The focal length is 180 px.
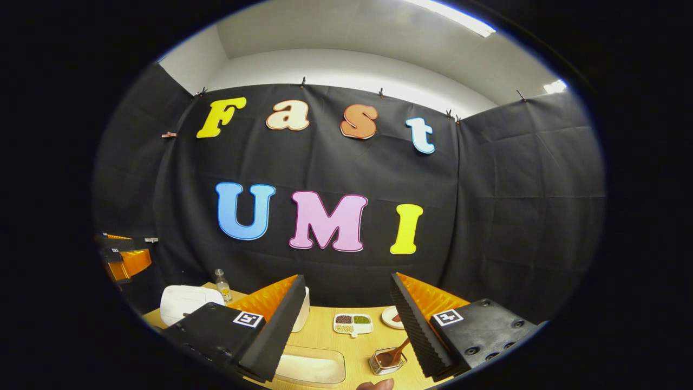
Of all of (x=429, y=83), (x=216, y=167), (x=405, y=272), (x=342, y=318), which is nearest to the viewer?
(x=342, y=318)

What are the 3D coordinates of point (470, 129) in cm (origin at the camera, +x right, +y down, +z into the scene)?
(86.5, -54.9, 87.9)

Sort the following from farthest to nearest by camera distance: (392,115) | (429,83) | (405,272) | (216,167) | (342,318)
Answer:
(429,83) → (392,115) → (405,272) → (216,167) → (342,318)

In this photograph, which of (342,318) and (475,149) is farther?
(475,149)

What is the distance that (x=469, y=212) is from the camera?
0.838 metres

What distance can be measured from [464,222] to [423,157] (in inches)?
20.11

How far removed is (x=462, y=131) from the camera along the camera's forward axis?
95.7cm

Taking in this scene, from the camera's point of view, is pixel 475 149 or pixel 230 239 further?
pixel 475 149

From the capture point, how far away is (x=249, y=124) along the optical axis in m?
0.768

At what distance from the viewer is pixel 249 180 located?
2.553ft

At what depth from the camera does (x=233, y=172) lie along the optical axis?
746 mm

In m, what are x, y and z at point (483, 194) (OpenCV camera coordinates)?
(0.788, -0.026, 0.763)

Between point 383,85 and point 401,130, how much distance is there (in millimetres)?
568

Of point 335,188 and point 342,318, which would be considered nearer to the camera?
point 342,318

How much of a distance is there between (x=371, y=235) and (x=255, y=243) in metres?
0.581

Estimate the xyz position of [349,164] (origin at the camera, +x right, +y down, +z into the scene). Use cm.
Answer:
(1.5, -19.7, 86.1)

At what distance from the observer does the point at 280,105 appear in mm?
825

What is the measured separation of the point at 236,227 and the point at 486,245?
52.01 inches

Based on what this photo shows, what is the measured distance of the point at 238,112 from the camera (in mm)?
730

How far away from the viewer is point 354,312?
61.5cm

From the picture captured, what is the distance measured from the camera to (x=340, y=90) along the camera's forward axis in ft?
2.983

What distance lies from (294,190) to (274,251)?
35.6cm

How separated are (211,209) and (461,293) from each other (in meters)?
1.480
